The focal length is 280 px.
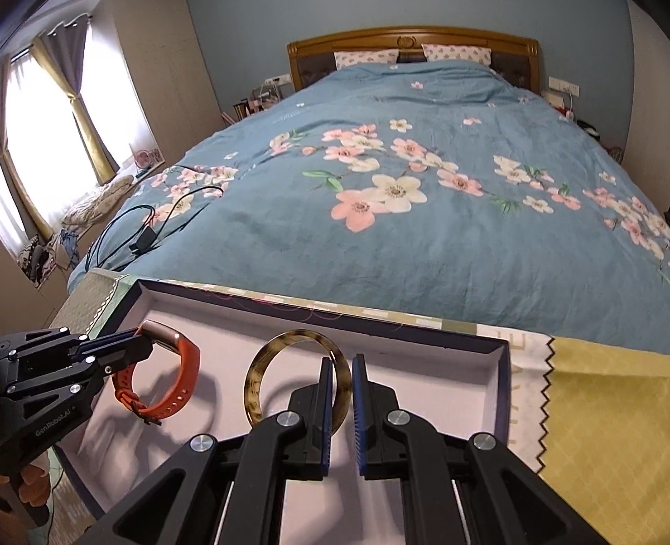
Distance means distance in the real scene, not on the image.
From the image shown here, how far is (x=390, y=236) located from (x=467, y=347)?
0.223 metres

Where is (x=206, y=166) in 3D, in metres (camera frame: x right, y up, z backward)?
(-0.442, 0.375, -0.846)

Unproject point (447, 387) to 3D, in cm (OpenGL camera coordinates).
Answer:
(6.3, -6.3, -13.6)

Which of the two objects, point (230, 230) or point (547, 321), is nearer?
point (547, 321)

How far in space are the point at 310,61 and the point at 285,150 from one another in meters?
1.730

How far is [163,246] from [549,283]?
620 mm

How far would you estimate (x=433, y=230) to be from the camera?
1.103 ft

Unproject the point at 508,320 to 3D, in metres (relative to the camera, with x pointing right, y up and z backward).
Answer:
(0.192, -0.049, -0.262)

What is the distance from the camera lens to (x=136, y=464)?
0.122 metres

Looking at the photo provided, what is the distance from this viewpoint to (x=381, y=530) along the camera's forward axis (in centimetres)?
8.9

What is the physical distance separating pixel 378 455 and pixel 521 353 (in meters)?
0.123

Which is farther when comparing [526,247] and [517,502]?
[526,247]

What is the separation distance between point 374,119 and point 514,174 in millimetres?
380

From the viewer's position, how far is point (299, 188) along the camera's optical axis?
0.421 m

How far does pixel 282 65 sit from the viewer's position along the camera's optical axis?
1821mm

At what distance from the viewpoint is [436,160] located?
1.697 ft

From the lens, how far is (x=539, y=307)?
251 mm

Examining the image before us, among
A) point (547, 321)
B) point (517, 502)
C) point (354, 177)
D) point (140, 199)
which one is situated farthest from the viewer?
point (140, 199)

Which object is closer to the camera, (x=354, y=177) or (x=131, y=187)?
(x=354, y=177)

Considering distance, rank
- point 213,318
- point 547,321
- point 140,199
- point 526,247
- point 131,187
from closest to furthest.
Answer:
point 213,318 → point 547,321 → point 526,247 → point 140,199 → point 131,187

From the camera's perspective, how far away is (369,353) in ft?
0.513

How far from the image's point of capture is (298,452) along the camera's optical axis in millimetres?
61

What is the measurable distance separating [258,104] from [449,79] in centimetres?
153.8
